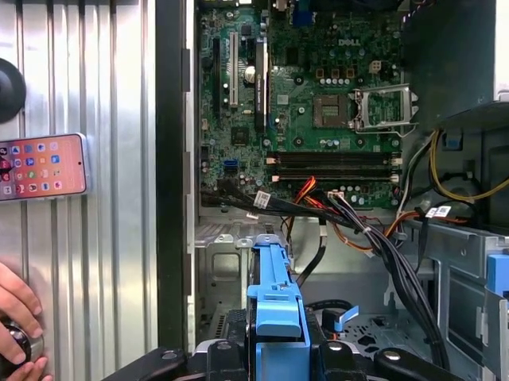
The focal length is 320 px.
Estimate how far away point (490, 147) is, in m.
0.379
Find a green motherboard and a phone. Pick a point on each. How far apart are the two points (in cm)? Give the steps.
Green motherboard: at (331, 55), depth ≈ 37.8 cm
Phone: at (40, 167), depth ≈ 39.3 cm
Difference in the image plane ≈ 38.5 cm
Depth difference = 39.3 − 37.8 = 1.5 cm
Distance = √(difference in the image plane² + depth difference²) = √(38.5² + 1.5²) = 38.5 cm
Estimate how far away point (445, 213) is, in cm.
29.8
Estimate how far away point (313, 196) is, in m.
0.351
